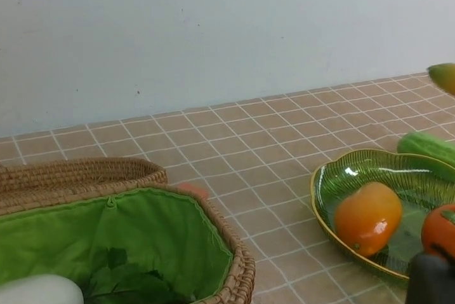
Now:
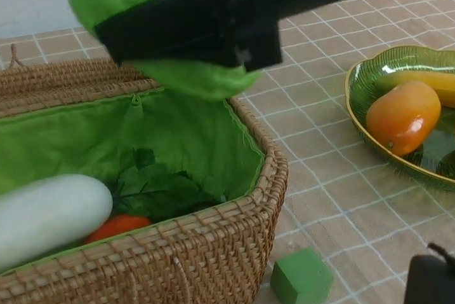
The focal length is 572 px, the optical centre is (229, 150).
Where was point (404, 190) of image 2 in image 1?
[369, 288]
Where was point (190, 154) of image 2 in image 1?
[162, 253]
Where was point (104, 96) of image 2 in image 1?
[81, 198]
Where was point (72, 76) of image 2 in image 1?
[49, 176]
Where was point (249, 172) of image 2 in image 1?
[218, 271]
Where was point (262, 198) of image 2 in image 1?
[230, 297]
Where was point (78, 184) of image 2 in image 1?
[51, 284]
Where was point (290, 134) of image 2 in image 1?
[259, 233]
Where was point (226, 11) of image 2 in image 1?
moved
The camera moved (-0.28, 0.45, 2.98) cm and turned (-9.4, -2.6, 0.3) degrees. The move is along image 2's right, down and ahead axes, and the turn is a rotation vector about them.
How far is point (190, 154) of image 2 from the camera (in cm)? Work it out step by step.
In image 1: (162, 253)
Lens distortion: small
Corrected for the turn = (162, 253) rotated by (9.4, 2.6, -0.3) degrees = (189, 158)
Shift in y = 158 - 154 = 4 px, too small to triangulate
Depth by eye ≈ 50.3 cm
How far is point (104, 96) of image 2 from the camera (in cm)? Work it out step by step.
In image 1: (81, 198)
Lens distortion: small
Corrected for the turn = (81, 198) rotated by (9.4, 2.6, -0.3) degrees = (108, 105)
Shift in y = 105 - 96 = 9 px, too small to triangulate
Depth by eye ≈ 45.2 cm
